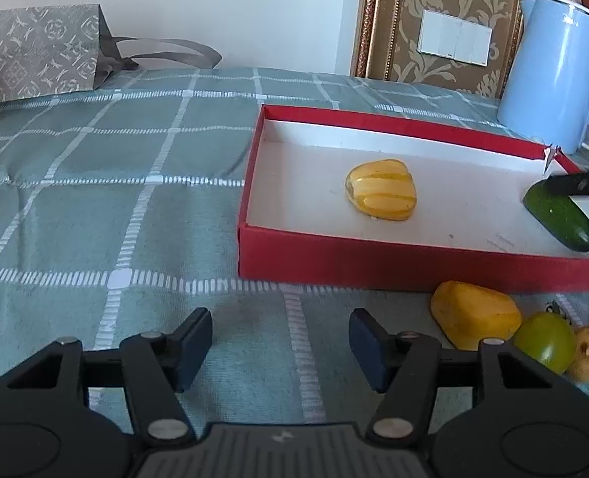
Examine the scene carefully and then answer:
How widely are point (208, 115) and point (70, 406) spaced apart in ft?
1.191

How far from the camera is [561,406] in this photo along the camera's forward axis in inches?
2.29

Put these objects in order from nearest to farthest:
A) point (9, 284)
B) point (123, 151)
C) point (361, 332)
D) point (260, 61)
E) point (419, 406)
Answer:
point (419, 406)
point (361, 332)
point (9, 284)
point (123, 151)
point (260, 61)

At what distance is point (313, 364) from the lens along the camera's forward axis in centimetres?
15.9

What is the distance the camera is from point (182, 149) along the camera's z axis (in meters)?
0.309

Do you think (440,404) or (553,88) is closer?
(440,404)

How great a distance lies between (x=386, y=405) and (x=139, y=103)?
0.426 meters

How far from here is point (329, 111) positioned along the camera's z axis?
32.6 centimetres

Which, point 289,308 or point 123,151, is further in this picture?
point 123,151

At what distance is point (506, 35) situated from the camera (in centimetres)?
65.7

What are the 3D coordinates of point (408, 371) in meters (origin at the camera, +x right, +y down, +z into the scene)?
(0.026, 0.031, 0.082)

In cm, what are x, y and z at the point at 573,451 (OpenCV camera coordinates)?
(4.9, 3.7, 4.6)

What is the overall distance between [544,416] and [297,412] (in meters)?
0.100

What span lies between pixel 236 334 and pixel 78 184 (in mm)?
177

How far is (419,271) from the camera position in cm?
18.9

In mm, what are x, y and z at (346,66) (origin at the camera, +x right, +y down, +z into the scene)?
(103, -336, 691)

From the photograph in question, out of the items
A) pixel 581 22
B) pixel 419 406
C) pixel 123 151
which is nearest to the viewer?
pixel 419 406

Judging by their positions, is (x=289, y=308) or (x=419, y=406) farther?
(x=289, y=308)

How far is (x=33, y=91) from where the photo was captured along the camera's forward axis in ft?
1.240

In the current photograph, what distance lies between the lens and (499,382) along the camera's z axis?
7.2cm

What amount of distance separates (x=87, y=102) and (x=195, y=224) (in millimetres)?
294

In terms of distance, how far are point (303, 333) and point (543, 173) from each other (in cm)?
34.4

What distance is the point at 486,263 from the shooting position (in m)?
0.185
